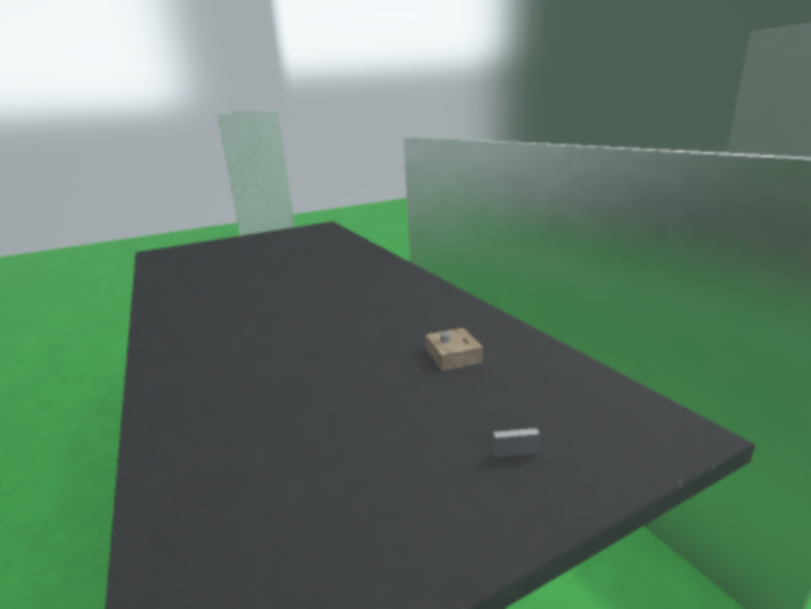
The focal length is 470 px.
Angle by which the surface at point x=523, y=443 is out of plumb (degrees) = 1
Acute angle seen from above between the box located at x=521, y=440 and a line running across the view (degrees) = 4
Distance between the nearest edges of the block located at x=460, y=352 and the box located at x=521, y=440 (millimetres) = 199
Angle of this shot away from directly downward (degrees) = 67
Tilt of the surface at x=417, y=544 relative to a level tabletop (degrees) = 0
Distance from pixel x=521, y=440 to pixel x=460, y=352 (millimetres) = 215
